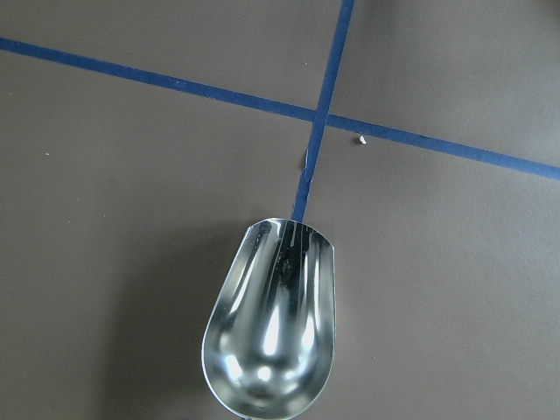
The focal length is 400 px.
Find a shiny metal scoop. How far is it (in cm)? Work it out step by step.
Pixel: (269, 336)
Edges: (210, 317), (334, 321)
Apparent size = sqrt((334 - 210)^2 + (321 - 317)^2) = 124 px
Actual size: about 9.7 cm
Depth = focal length * actual size / apparent size = 400 * 9.7 / 124 = 31.3 cm
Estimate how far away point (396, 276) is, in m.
0.341
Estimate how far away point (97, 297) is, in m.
0.336
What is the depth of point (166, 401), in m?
0.335
